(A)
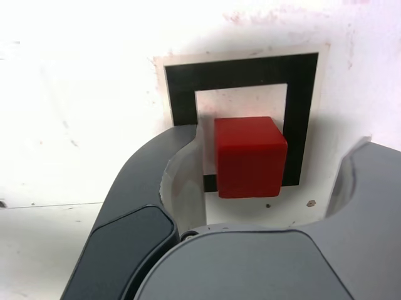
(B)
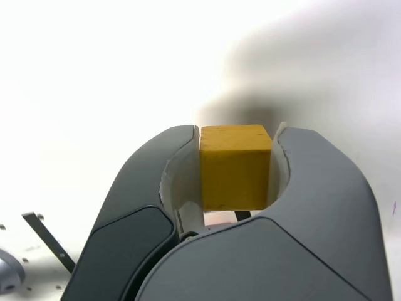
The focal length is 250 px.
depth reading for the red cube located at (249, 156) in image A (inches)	5.5
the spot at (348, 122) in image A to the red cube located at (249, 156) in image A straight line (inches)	3.6
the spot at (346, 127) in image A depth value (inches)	7.1
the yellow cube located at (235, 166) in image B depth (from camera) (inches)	4.5
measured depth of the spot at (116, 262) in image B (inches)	2.4
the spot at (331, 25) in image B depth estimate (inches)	7.9
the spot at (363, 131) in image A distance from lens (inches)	7.1
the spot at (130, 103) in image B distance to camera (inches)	9.5
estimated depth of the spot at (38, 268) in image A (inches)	10.4
